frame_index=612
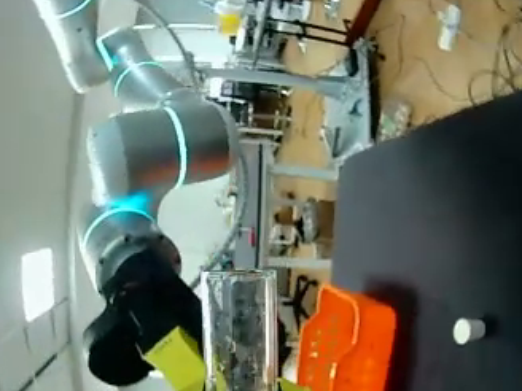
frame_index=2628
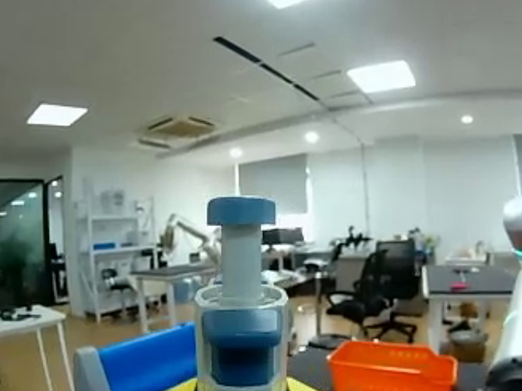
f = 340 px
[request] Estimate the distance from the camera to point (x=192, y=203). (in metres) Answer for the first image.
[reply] 5.12
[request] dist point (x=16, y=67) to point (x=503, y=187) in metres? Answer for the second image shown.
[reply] 6.16
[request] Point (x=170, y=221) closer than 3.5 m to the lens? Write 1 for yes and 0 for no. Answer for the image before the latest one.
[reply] 0
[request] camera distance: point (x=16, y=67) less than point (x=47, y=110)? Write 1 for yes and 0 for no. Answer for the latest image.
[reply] 1
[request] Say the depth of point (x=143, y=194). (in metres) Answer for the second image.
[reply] 5.34
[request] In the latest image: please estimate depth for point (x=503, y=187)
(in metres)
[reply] 4.27
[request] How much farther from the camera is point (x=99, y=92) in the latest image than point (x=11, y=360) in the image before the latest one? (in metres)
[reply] 1.09
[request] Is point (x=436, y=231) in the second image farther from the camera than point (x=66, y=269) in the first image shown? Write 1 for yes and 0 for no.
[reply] 1
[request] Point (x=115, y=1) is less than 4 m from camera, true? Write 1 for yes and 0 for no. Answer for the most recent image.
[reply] 1
